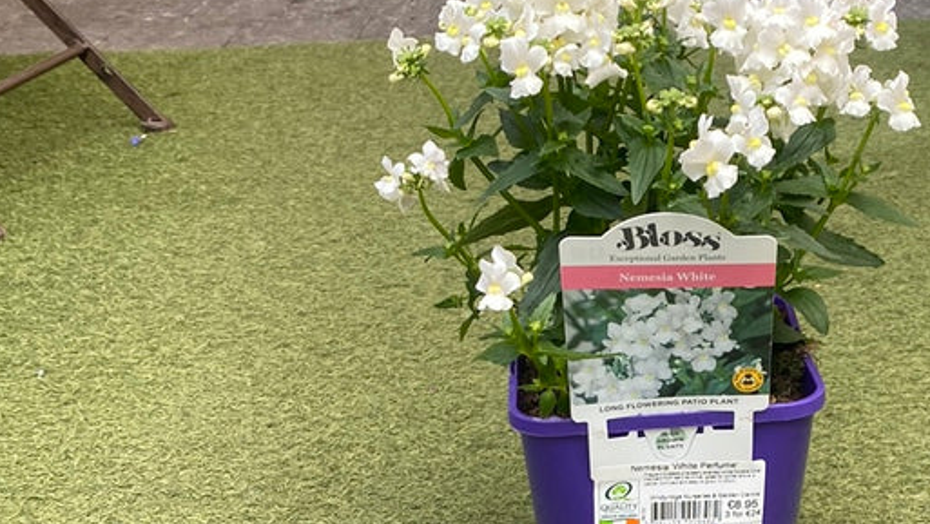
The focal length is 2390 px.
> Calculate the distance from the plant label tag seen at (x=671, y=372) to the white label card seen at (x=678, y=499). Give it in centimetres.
About 6.3 centimetres.
